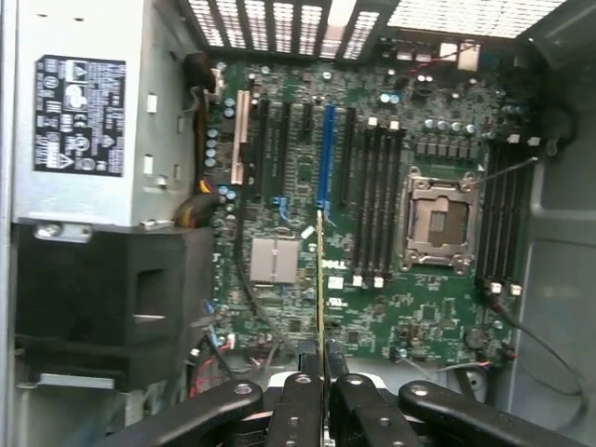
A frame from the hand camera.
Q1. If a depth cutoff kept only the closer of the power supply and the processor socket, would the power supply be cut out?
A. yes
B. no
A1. B

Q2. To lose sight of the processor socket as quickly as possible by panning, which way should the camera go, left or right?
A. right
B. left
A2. B

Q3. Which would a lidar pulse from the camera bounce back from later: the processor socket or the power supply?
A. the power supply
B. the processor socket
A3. B

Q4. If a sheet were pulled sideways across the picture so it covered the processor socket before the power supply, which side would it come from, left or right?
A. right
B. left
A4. A

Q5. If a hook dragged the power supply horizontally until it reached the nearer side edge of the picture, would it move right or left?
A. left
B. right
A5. A

